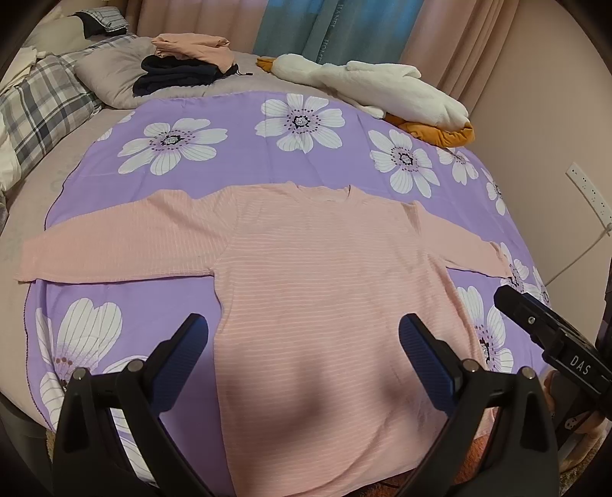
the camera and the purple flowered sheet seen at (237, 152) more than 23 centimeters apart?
Yes
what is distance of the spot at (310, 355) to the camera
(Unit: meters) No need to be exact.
0.23 meters
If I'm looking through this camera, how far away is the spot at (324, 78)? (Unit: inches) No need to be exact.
26 inches
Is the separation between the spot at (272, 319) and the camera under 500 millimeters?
Yes
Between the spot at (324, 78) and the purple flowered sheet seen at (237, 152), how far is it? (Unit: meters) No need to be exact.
0.52 meters
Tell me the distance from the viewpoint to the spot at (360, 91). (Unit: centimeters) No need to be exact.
63 centimeters
